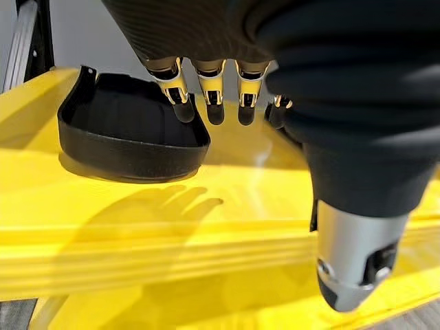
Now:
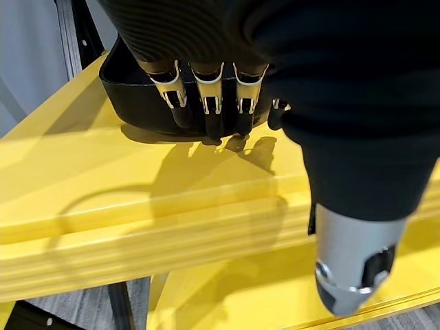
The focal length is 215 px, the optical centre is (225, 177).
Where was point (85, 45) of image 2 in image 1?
[35, 55]
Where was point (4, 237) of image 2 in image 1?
out of view
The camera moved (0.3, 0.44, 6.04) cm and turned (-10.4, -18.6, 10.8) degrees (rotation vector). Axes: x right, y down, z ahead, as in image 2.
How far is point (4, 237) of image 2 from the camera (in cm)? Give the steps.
In image 1: out of view, so can't triangulate
Depth by eye ≈ 12.1 cm
